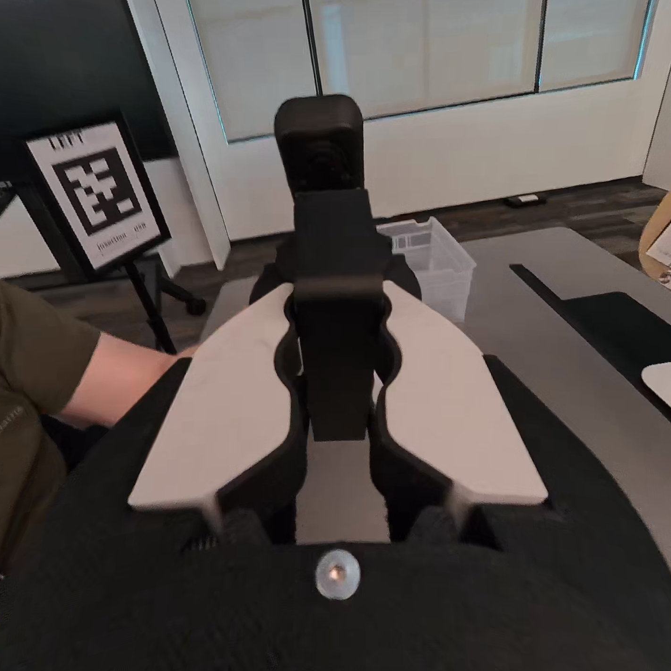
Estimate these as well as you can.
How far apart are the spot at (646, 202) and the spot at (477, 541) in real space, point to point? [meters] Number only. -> 3.51
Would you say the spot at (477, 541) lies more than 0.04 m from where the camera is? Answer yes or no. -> Yes.
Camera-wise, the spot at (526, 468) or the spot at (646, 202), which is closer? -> spot at (526, 468)
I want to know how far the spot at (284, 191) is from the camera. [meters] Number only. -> 2.84
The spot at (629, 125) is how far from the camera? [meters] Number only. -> 2.67
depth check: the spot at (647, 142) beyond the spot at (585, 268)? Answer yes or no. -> Yes.
